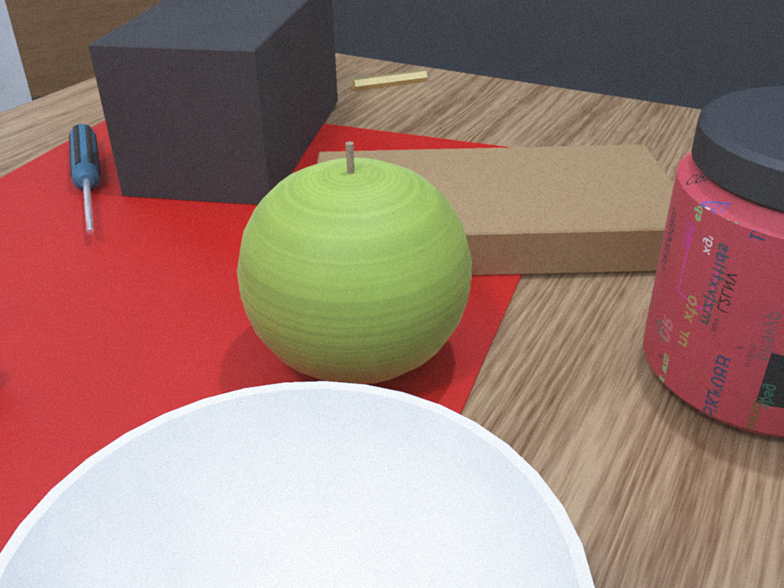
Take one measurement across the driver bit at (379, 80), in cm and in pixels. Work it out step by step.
Physical size ≈ 5.6 cm
Edges: (351, 84), (426, 75)
Size in the image = √((426 − 351)² + (84 − 75)²) = 76 px
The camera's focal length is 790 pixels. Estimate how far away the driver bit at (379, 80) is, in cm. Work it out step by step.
Depth = focal length × physical size / size in the image = 790 × 5.6 / 76 = 58.2 cm
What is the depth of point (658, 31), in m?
0.58
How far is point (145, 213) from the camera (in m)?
0.40
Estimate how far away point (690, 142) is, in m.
0.47
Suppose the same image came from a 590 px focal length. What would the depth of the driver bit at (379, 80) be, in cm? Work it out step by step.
Depth = focal length × physical size / size in the image = 590 × 5.6 / 76 = 43.5 cm
